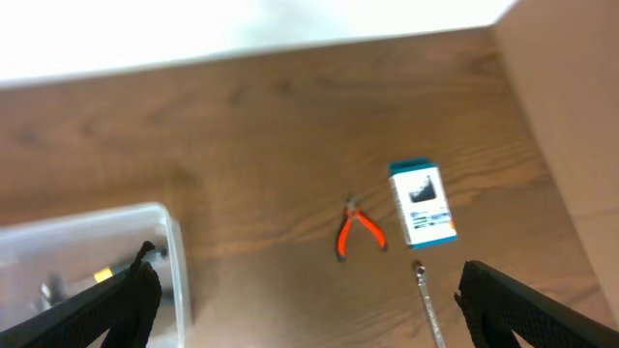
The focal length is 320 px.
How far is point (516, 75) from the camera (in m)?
0.619
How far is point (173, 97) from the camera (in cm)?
53.9
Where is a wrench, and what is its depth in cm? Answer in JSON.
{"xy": [420, 270], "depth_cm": 50.2}
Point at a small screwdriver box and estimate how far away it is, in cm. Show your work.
Position in the image: (420, 197)
Edges: (410, 159), (433, 245)
Apparent size = √((433 - 410)² + (245 - 159)²) = 89 px
Actual size ≈ 15.1 cm
Distance = focal length × actual size / apparent size = 320 × 15.1 / 89 = 54.3 cm
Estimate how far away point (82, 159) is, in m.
0.495
